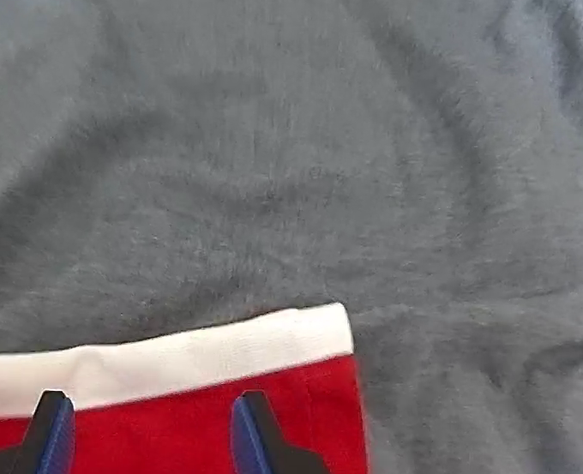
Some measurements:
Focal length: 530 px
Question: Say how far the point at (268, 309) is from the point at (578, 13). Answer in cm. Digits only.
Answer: 38.4

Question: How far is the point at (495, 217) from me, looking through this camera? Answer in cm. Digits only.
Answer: 22.9

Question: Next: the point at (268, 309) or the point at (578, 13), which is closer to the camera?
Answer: point at (268, 309)

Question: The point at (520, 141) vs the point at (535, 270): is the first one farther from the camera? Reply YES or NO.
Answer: YES

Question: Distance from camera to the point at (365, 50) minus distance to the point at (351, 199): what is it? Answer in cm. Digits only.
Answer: 6.5

